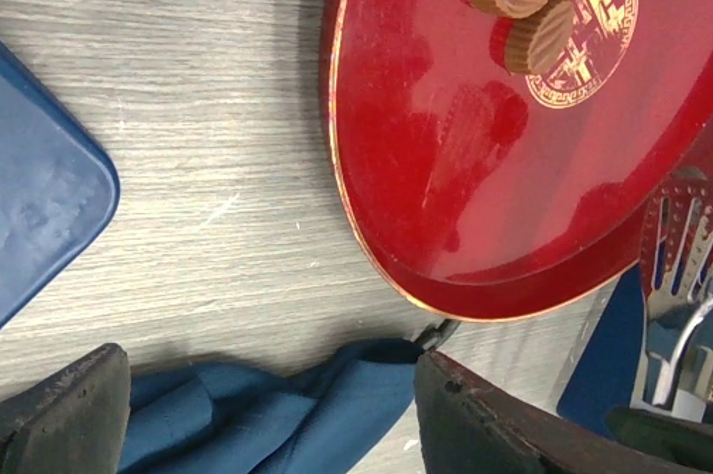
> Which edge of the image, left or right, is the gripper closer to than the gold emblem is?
left
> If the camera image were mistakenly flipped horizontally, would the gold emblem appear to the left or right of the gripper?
left
